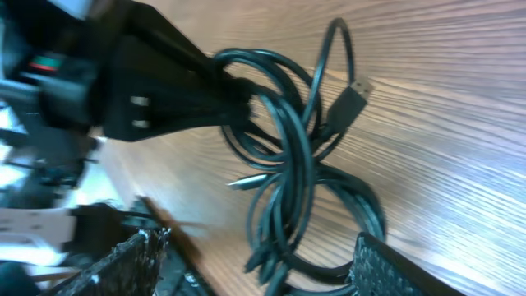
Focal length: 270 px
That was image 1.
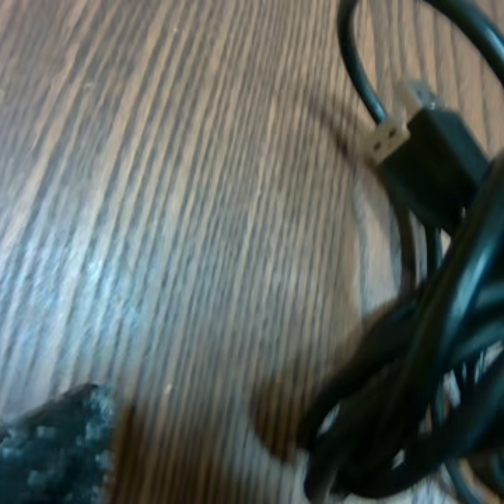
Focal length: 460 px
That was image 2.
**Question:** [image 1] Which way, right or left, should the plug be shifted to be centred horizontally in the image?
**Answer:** left

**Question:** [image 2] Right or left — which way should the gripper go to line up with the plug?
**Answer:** right

